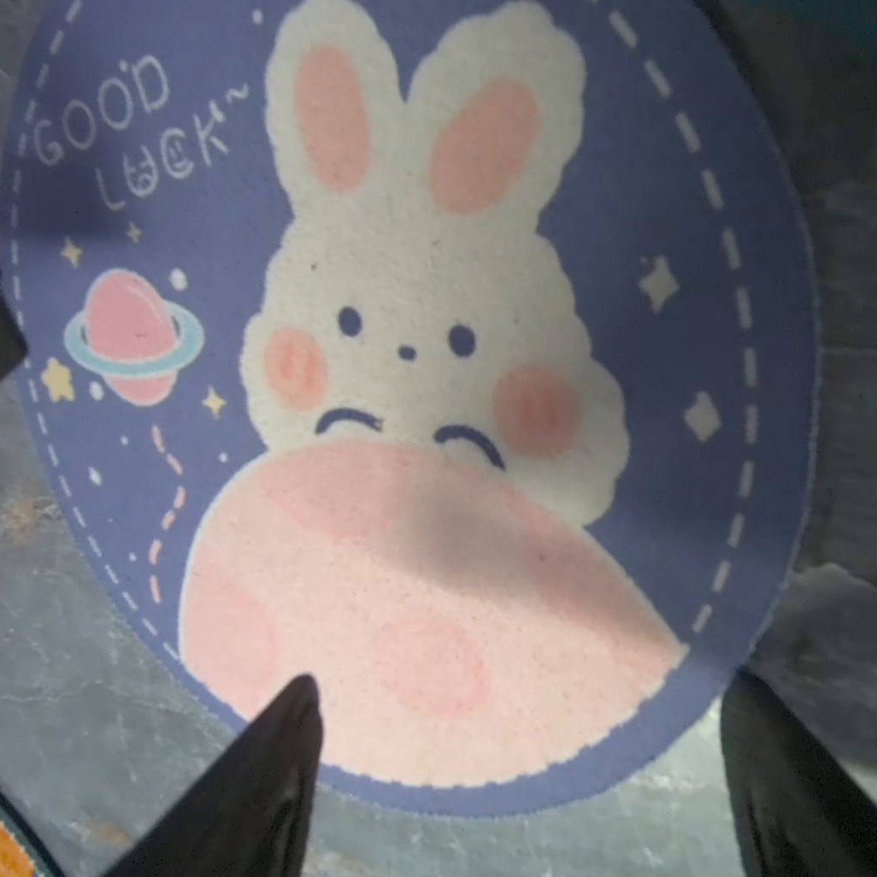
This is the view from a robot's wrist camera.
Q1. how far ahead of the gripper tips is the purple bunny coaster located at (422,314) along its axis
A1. About 31 millimeters.

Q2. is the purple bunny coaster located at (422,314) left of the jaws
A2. yes

